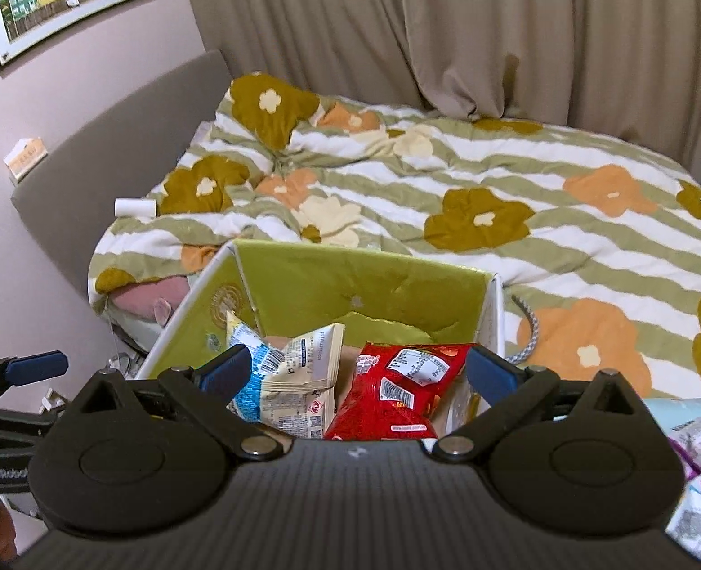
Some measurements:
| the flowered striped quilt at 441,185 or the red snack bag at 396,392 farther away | flowered striped quilt |
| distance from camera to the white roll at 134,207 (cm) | 78.2 |
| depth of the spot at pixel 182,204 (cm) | 84.7 |
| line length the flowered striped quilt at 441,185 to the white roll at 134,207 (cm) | 83.8 |
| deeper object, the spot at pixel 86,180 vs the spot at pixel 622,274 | spot at pixel 86,180 |
